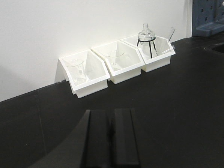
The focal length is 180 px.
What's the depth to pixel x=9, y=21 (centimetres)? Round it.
Around 70 centimetres
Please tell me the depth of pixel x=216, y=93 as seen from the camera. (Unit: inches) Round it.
Around 24 inches
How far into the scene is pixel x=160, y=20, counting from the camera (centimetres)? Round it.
Around 99 centimetres
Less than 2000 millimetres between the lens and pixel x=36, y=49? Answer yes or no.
Yes
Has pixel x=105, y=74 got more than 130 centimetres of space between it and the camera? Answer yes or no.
No
